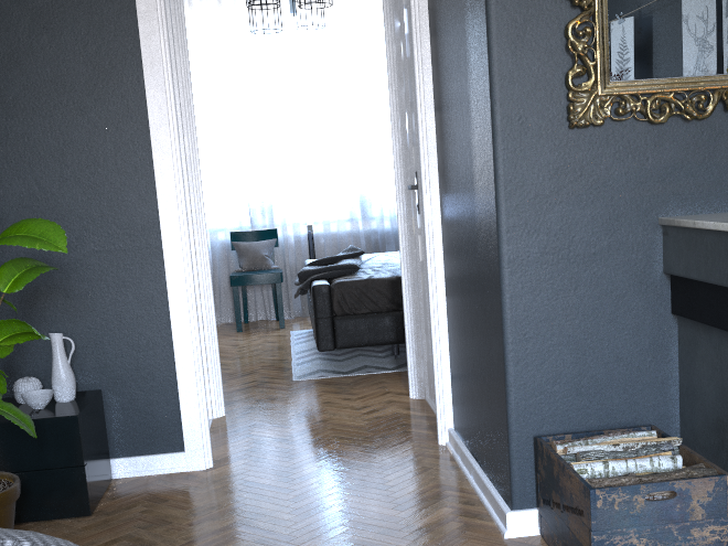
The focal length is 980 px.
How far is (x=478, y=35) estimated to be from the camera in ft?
10.1

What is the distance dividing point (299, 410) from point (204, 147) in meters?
3.97

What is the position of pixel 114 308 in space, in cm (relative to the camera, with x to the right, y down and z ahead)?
(-102, 15, 403)

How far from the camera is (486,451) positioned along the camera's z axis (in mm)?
3423

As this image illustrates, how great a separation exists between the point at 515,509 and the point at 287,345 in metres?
4.23

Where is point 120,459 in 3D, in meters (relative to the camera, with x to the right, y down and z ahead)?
(-1.01, 0.78, 4.06)

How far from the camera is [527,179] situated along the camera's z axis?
9.73 ft

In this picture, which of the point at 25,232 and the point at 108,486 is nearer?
the point at 25,232

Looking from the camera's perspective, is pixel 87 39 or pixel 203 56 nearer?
pixel 87 39

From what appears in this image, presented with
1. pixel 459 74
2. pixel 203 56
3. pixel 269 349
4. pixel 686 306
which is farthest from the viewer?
pixel 203 56

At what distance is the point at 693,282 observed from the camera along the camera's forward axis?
286 centimetres

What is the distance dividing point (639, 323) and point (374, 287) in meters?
3.04

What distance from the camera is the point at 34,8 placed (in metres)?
3.91

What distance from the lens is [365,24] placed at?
27.9ft

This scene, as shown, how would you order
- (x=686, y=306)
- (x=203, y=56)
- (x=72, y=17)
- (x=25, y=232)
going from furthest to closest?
(x=203, y=56) → (x=72, y=17) → (x=686, y=306) → (x=25, y=232)

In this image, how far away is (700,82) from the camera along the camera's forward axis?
116 inches

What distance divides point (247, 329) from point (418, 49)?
453 centimetres

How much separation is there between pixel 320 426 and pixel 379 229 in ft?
13.5

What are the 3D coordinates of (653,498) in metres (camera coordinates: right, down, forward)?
(0.77, 0.59, 2.53)

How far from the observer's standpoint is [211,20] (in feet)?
27.6

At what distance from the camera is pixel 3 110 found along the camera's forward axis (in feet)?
12.9

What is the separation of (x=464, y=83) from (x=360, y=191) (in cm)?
525

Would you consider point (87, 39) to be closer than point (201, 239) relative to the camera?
Yes
